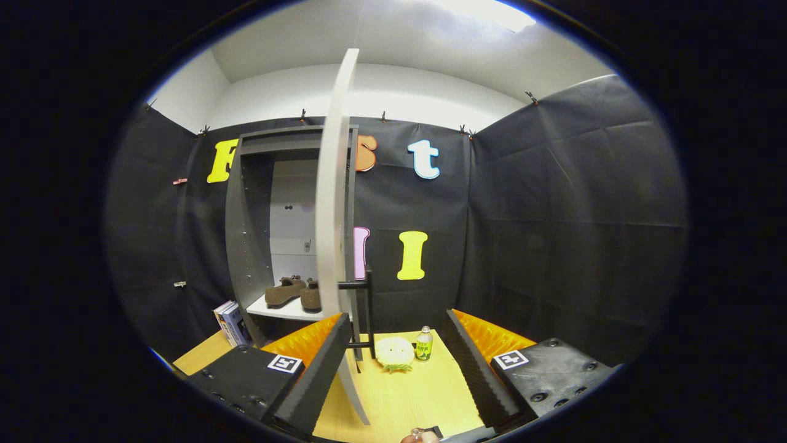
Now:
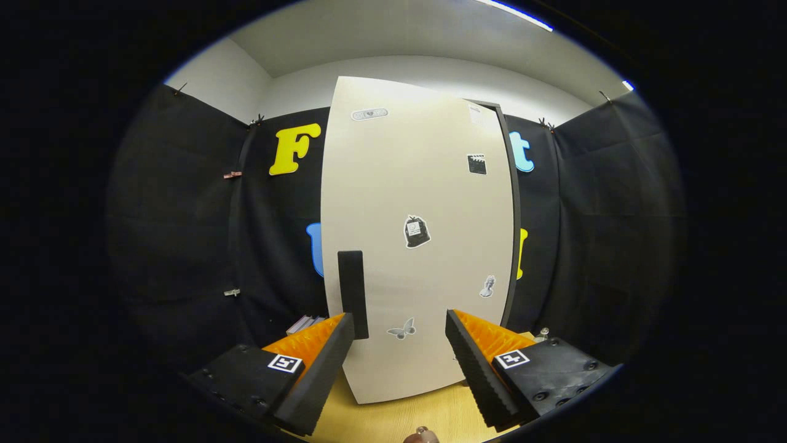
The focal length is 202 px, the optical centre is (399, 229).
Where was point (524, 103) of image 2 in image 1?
[450, 109]
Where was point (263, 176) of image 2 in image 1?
[203, 183]
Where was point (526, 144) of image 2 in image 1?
[435, 151]
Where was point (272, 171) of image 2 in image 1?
[209, 179]
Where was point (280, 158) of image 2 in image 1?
[216, 168]
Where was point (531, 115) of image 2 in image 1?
[452, 122]
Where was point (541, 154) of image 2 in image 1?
[453, 161]
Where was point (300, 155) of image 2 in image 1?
[230, 166]
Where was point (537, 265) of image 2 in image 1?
[442, 267]
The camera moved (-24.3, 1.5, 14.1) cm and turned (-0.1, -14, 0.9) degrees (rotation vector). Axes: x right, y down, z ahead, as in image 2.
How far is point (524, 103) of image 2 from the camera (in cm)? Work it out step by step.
Match in image 1: (450, 109)
Lens distortion: too large to triangulate
Depth ≈ 85.8 cm
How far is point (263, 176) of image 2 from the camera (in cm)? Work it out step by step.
Match in image 1: (203, 183)
Lens distortion: too large to triangulate
Depth ≈ 79.1 cm
